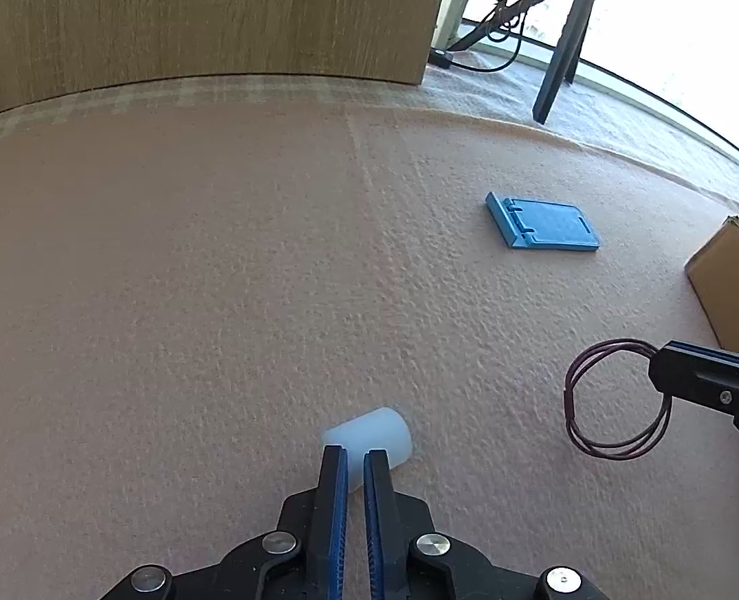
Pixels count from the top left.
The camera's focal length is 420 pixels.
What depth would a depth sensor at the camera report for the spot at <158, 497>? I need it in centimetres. 11.5
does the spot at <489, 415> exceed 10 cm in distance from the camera yes
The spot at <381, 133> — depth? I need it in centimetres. 25.5
